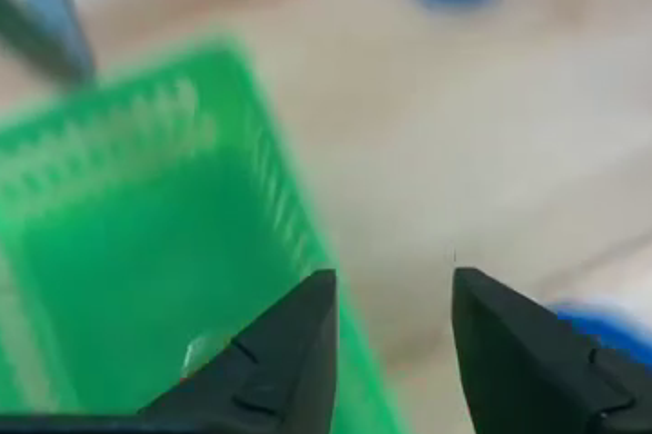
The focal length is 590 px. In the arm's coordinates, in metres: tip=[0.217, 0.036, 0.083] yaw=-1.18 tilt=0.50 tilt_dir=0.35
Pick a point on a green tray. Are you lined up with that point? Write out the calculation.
Green tray: pixel (79, 246)
Where the gripper would land: (368, 284)
Offset right in the picture ≈ -0.101 m
Offset up in the picture ≈ 0.012 m
Picture right, in the arm's axes = (cos(yaw), sin(yaw)) = (cos(-1.18), sin(-1.18)) = (0.381, -0.925)
Picture up, in the arm's axes = (-sin(yaw), cos(yaw)) = (0.925, 0.381)
Move = offset right · picture right + offset up · picture up = -0.101 · (0.381, -0.925) + 0.012 · (0.925, 0.381) = (-0.027, 0.098) m
Goal = tip + move = (0.217, 0.036) + (-0.027, 0.098) = (0.190, 0.134) m
Length of the move = √((-0.027)² + 0.098²) = 0.102 m
Lined up (within 0.02 m)? 0.102 ≥ 0.02, so no
